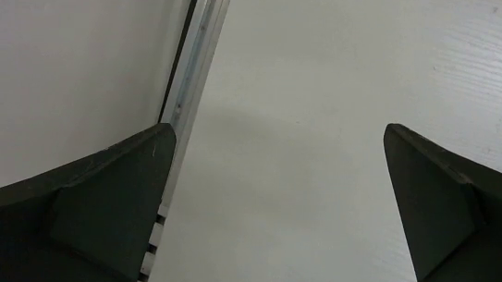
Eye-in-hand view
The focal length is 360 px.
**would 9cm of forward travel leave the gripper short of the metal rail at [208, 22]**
Yes.

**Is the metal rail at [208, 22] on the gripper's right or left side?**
Left.

